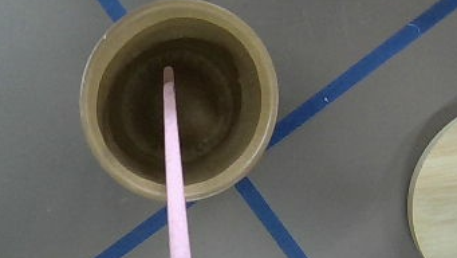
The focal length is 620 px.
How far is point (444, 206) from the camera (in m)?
0.370
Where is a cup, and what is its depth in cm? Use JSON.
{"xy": [231, 101], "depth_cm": 35.9}
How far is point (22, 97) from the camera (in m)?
0.382
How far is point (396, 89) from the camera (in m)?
0.372
